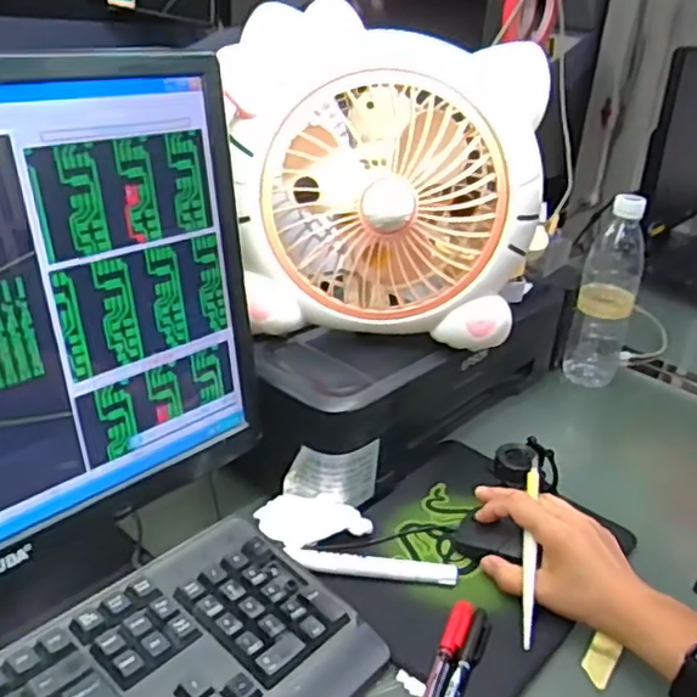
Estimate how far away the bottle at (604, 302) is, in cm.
88.1
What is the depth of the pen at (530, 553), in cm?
56.3
